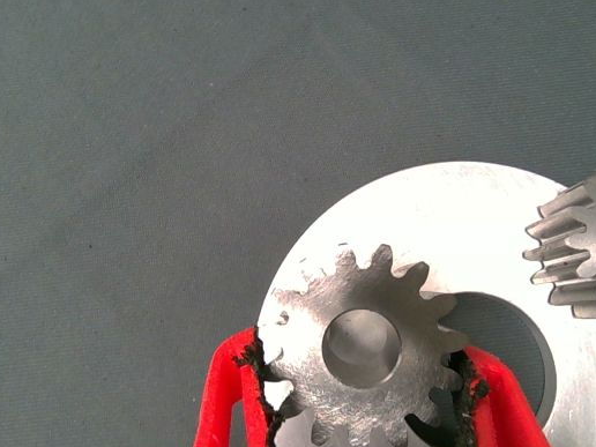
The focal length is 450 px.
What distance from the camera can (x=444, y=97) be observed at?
15.9cm

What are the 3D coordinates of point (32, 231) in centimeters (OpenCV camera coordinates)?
(-9.0, 0.3, 15.4)

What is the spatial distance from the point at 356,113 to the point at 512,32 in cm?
6.6

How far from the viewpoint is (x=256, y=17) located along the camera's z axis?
0.17 meters

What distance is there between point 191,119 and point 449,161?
0.09 meters

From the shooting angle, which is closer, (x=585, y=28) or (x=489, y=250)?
(x=489, y=250)

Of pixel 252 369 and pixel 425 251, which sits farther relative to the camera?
pixel 425 251

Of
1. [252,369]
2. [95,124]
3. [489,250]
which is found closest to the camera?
[252,369]

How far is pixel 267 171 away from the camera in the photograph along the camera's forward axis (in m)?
0.15

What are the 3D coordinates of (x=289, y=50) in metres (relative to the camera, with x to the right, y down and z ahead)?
(-0.003, -0.063, 0.165)

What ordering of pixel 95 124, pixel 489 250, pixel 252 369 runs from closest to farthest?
1. pixel 252 369
2. pixel 489 250
3. pixel 95 124

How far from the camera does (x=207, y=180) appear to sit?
0.15 meters

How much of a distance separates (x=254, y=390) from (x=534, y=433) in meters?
0.05

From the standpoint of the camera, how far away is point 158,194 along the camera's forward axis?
15.5 cm

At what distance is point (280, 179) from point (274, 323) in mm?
78

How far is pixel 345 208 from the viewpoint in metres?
0.14

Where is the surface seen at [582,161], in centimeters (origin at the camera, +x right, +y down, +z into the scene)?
(9.9, -2.2, 15.2)

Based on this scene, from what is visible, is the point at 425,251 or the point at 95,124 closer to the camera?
the point at 425,251

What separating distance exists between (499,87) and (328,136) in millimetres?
64

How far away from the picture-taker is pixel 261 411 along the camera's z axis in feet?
0.24

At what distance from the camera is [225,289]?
0.484 feet

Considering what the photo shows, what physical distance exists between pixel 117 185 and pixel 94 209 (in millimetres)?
11

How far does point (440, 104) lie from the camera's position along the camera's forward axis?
158mm
